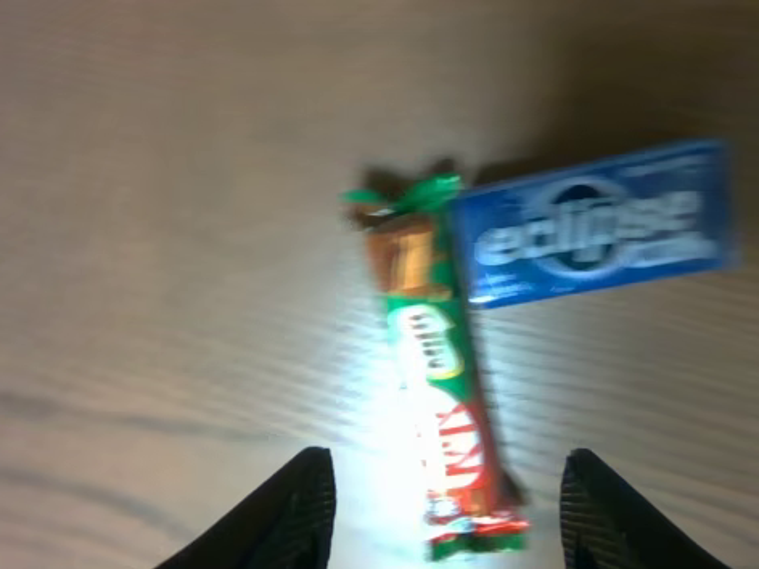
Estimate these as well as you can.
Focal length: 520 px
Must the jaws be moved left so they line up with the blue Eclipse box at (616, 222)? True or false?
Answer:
False
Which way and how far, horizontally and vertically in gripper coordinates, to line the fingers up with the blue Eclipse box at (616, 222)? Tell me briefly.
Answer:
It's 5.2 cm to the right and 2.2 cm up.
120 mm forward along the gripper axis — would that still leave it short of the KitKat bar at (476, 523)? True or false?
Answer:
False
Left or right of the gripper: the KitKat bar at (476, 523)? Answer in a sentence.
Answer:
Relative to my fingers, the KitKat bar at (476, 523) is on my right.
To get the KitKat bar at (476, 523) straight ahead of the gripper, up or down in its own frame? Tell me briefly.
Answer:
Go down.
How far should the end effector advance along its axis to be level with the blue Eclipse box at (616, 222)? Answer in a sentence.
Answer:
The blue Eclipse box at (616, 222) lies ahead of the gripper tips, along the gripper axis, by 7.6 cm.
